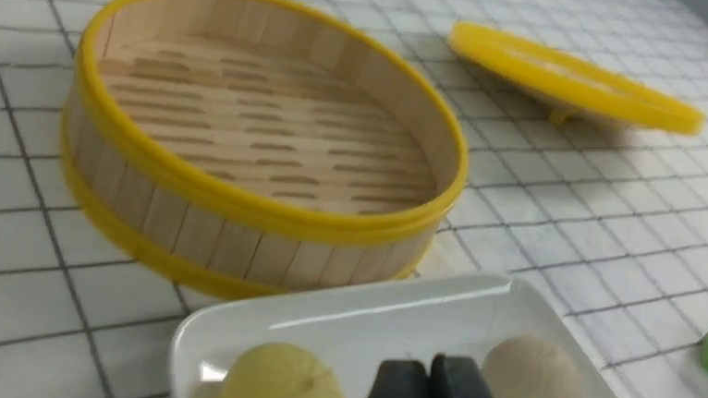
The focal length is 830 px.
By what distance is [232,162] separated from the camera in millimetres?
457

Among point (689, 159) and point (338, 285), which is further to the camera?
point (689, 159)

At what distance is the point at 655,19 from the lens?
102.1 centimetres

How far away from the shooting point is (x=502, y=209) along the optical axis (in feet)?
1.886

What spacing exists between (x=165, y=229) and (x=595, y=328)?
271 mm

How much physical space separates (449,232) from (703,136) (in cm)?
39.5

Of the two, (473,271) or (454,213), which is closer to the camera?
(473,271)

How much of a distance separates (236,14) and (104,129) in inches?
6.82

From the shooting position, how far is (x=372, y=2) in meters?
0.752

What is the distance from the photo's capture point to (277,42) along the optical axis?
1.823 ft

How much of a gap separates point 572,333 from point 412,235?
118 millimetres

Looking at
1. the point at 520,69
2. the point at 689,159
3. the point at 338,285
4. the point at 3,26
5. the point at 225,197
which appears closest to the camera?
the point at 225,197

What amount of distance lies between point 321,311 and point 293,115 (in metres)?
0.141

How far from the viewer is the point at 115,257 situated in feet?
1.373

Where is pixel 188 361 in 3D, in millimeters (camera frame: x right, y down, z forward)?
(-71, 70, 363)

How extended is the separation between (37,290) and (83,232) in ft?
0.145

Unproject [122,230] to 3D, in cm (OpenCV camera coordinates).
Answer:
(-11.4, 1.6, 41.9)

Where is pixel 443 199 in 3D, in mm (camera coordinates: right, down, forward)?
(48, 0, 446)

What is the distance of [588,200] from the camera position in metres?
0.627

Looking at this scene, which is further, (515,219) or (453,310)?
(515,219)

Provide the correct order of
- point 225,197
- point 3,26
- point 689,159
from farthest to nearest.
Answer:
1. point 689,159
2. point 3,26
3. point 225,197

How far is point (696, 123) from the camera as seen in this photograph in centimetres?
64.7

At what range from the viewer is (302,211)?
39.4 centimetres
